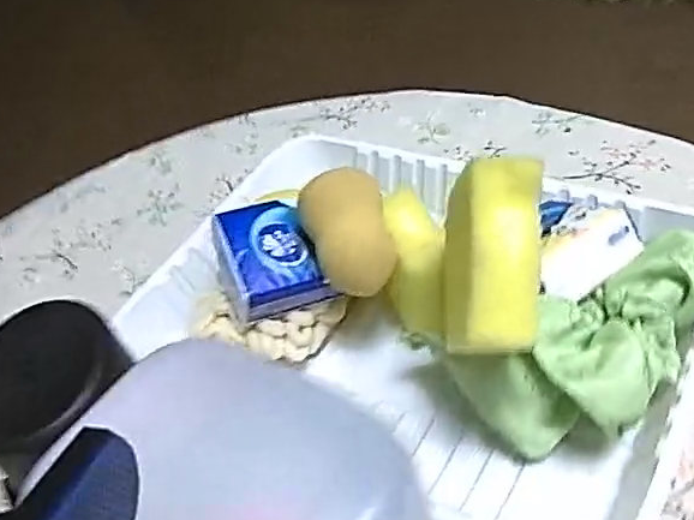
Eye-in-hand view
If the gripper is at the image centre, which way, right or left, must it move in the image to get away from the black cylinder at column 41, row 394? -> right
Sweeping a sheet leftward across the whole view, which ends up covered first: the tan sponge at column 347, row 226 or the upright yellow sponge at column 491, row 258? -> the upright yellow sponge
In the camera image, which way does the gripper travel when it goes straight from the black cylinder at column 41, row 394 over to the tan sponge at column 347, row 226: right or left? -> right
In a re-render with exponential distance fog, which would show stronger contrast, the black cylinder at column 41, row 394 or the blue tissue pack? -> the black cylinder
By the rule that equal-sized things look smaller with distance, which of two equal-sized objects at these positions would seem smallest, the black cylinder at column 41, row 394 or the tan sponge at column 347, row 226? -> the tan sponge
With scissors working down from the picture's top, which of the tan sponge at column 347, row 226 or the black cylinder at column 41, row 394 do they reach first? -> the tan sponge
